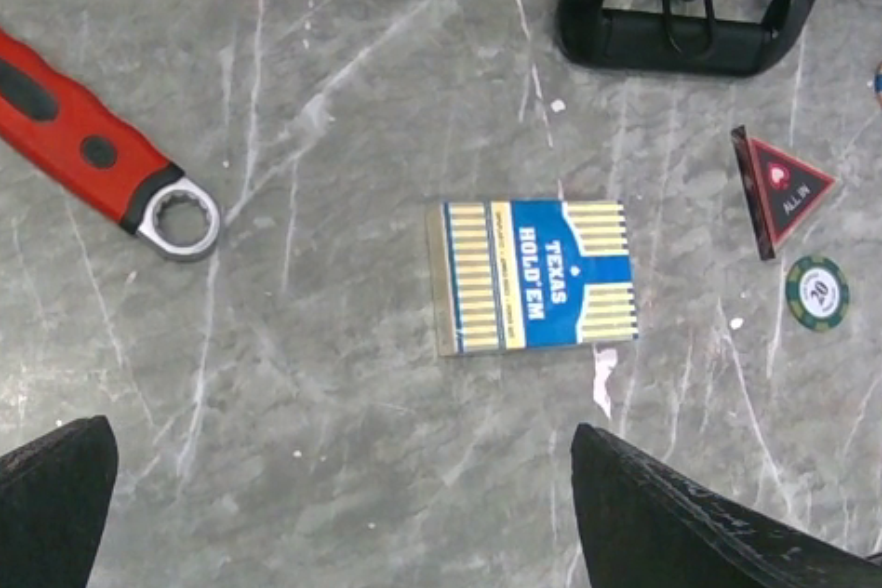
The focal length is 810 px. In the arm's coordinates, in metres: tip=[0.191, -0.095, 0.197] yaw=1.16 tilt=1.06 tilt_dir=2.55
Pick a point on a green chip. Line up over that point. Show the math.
Green chip: pixel (815, 281)
Going straight down, the gripper lands at: (217, 452)
Error right in the image ≈ 0.306 m
Error up in the image ≈ 0.093 m
Image right, in the arm's axes = (cos(yaw), sin(yaw)) = (cos(1.16), sin(1.16)) = (0.399, 0.917)
Image up, in the arm's axes = (-sin(yaw), cos(yaw)) = (-0.917, 0.399)
Move = error right × image right + error up × image up = 0.306 × (0.399, 0.917) + 0.093 × (-0.917, 0.399) = (0.037, 0.318) m
Target = tip + move = (0.191, -0.095) + (0.037, 0.318) = (0.228, 0.223) m
Distance to move = √(0.037² + 0.318²) = 0.320 m
Lined up before the move (within 0.02 m)? 0.320 ≥ 0.02, so no
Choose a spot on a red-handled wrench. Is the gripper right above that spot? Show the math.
Red-handled wrench: pixel (41, 110)
Going straight down, the gripper lands at: (217, 452)
Error right in the image ≈ -0.074 m
Error up in the image ≈ 0.128 m
Image right, in the arm's axes = (cos(yaw), sin(yaw)) = (cos(1.16), sin(1.16)) = (0.399, 0.917)
Image up, in the arm's axes = (-sin(yaw), cos(yaw)) = (-0.917, 0.399)
Move = error right × image right + error up × image up = -0.074 × (0.399, 0.917) + 0.128 × (-0.917, 0.399) = (-0.147, -0.017) m
Target = tip + move = (0.191, -0.095) + (-0.147, -0.017) = (0.044, -0.112) m
Distance to move = √((-0.147)² + (-0.017)²) = 0.148 m
Lined up (within 0.02 m)? 0.148 ≥ 0.02, so no
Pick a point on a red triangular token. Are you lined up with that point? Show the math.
Red triangular token: pixel (788, 185)
Going straight down, the gripper lands at: (217, 452)
Error right in the image ≈ 0.285 m
Error up in the image ≈ 0.142 m
Image right, in the arm's axes = (cos(yaw), sin(yaw)) = (cos(1.16), sin(1.16)) = (0.399, 0.917)
Image up, in the arm's axes = (-sin(yaw), cos(yaw)) = (-0.917, 0.399)
Move = error right × image right + error up × image up = 0.285 × (0.399, 0.917) + 0.142 × (-0.917, 0.399) = (-0.016, 0.318) m
Target = tip + move = (0.191, -0.095) + (-0.016, 0.318) = (0.175, 0.223) m
Distance to move = √((-0.016)² + 0.318²) = 0.318 m
Lined up (within 0.02 m)? 0.318 ≥ 0.02, so no
